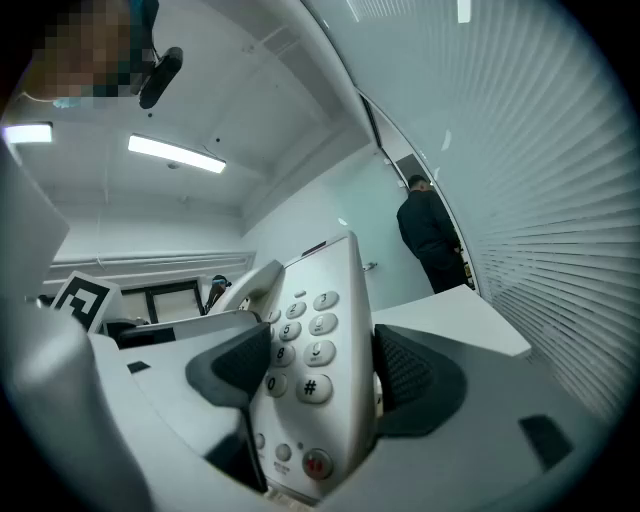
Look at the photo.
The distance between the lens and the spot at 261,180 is 2592 millimeters.
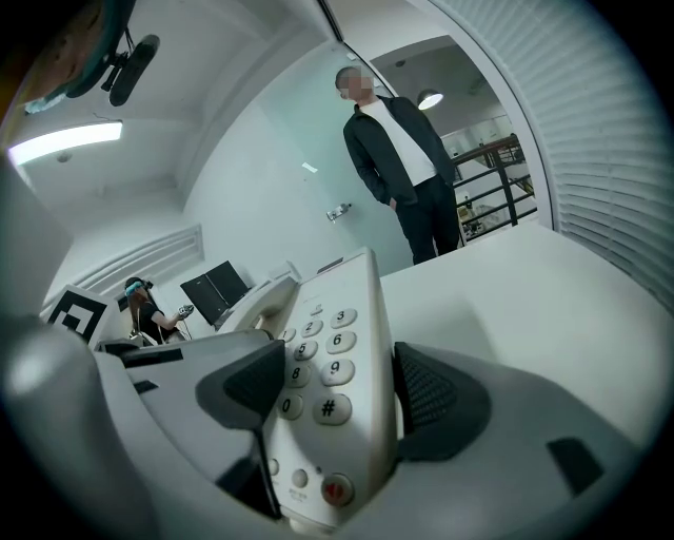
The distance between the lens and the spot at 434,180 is 717 millimeters.
